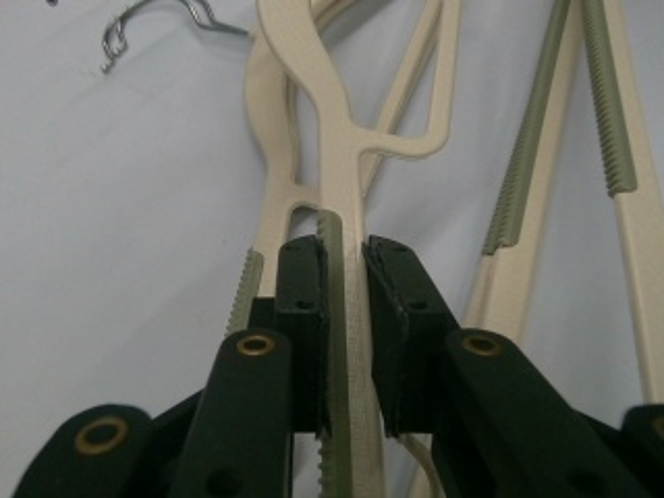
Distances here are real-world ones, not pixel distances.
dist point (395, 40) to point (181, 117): 10 cm.
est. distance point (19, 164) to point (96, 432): 17 cm.
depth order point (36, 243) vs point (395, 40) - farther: Point (395, 40).
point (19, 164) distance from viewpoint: 18 cm.
